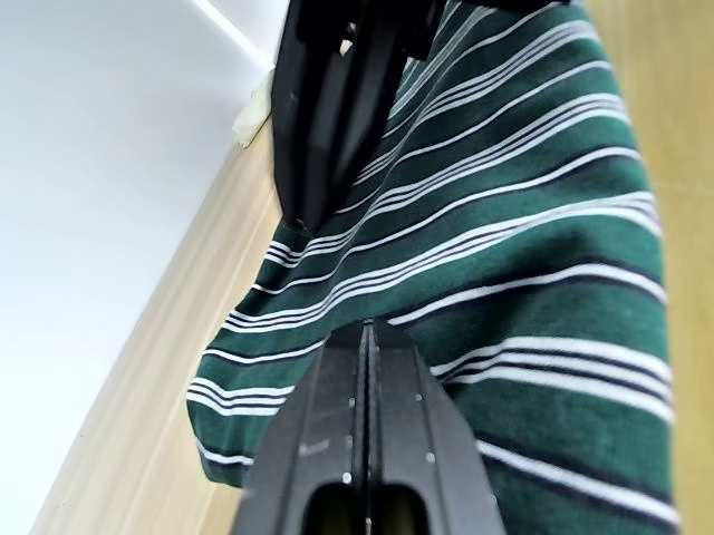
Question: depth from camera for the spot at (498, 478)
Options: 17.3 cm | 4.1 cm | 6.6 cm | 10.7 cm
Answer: 6.6 cm

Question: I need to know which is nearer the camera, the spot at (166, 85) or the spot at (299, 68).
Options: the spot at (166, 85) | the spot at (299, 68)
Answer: the spot at (299, 68)

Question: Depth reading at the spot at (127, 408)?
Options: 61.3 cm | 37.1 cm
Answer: 37.1 cm

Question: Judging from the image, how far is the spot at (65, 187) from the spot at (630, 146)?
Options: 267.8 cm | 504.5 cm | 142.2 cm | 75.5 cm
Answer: 75.5 cm

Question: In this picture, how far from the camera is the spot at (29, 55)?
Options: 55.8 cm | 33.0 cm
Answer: 55.8 cm

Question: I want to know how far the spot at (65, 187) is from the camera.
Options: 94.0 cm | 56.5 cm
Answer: 56.5 cm

